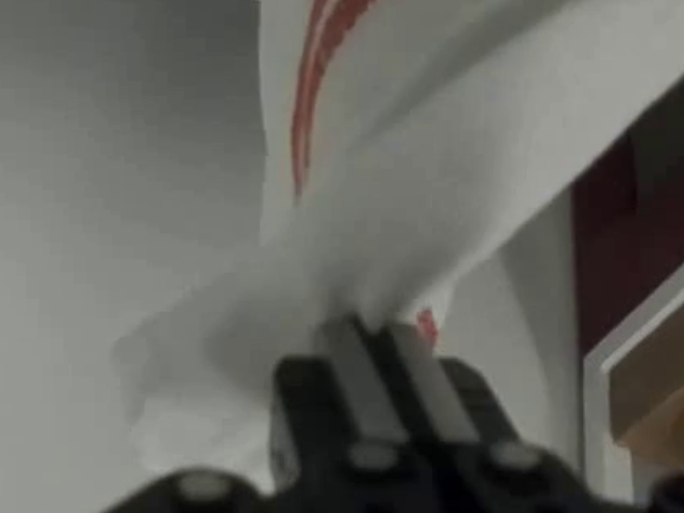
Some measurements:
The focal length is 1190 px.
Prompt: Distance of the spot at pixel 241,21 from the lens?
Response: Approx. 1.228 meters.

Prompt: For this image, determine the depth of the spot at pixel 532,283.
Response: Approx. 1.138 meters.

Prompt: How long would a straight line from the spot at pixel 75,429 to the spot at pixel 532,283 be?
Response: Approx. 0.480 meters.

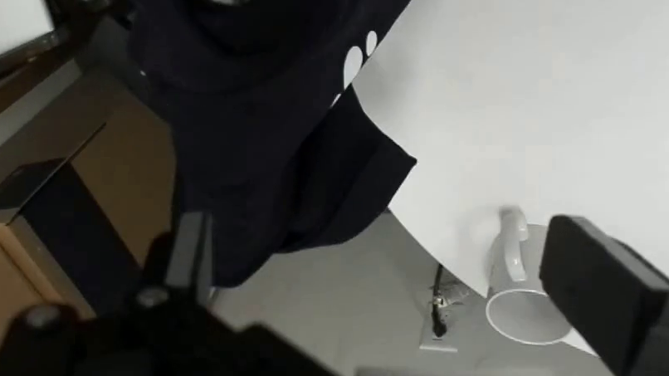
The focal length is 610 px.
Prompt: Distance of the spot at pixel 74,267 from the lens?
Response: Approx. 1.086 meters.

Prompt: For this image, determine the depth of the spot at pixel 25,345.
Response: Approx. 0.096 meters.

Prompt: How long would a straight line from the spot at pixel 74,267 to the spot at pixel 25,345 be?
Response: Approx. 1.086 meters.

